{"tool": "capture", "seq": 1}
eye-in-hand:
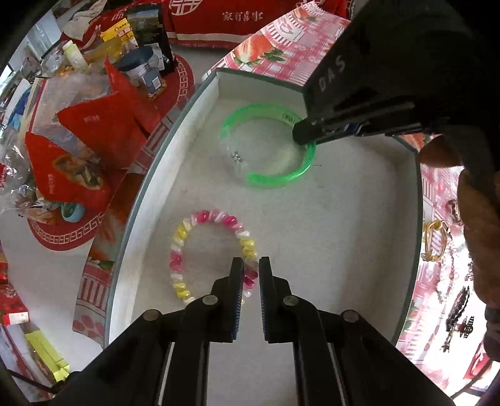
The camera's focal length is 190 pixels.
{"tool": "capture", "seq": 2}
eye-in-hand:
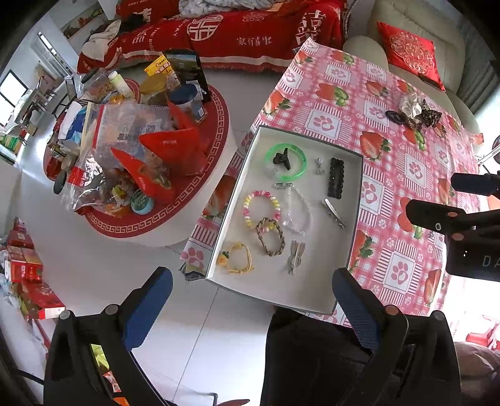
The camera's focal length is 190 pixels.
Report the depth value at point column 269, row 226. 32.2 centimetres
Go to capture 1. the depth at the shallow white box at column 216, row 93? 15.1 centimetres
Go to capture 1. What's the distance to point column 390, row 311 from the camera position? 11.6 centimetres
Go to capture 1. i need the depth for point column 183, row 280 12.6 centimetres
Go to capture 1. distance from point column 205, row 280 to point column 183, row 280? 1.7 centimetres
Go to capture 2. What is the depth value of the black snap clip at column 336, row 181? 33.5 centimetres
